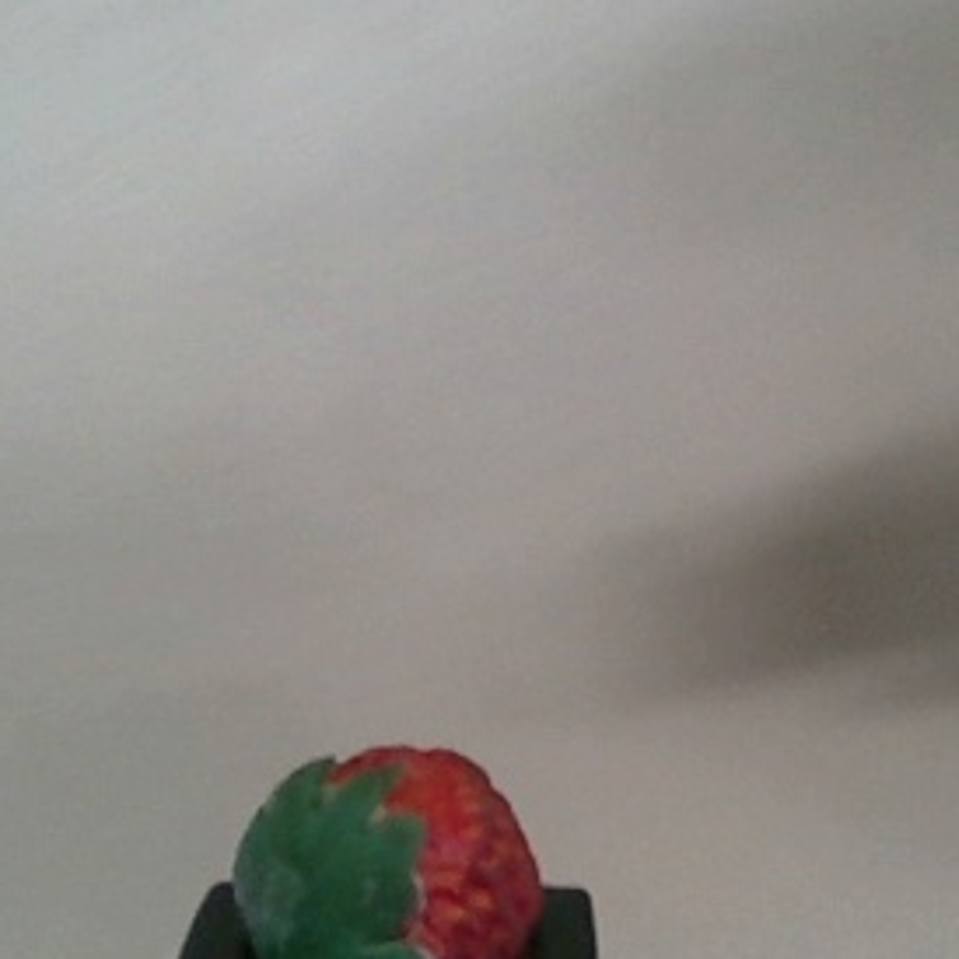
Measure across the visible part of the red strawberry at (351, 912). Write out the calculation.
Physical size ≈ 3.0 cm
Opposite edges: (252, 944), (529, 856)
Size in pixels = sqrt((529 - 252)^2 + (944 - 856)^2) = 291 px
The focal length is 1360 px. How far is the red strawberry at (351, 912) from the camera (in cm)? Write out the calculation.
Depth = focal length * physical size / size in pixels = 1360 * 3.0 / 291 = 14.0 cm
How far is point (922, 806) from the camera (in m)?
0.24
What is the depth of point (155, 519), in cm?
25.9
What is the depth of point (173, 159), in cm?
23.3
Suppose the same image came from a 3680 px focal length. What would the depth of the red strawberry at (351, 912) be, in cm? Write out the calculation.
Depth = focal length * physical size / size in pixels = 3680 * 3.0 / 291 = 37.9 cm
